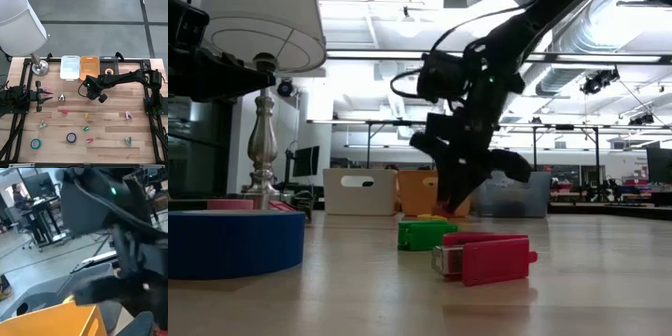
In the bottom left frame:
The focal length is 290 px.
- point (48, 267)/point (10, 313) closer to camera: point (10, 313)
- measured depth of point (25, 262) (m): 5.17
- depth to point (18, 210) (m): 5.34
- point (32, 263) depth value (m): 4.97
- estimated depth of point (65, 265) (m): 4.12
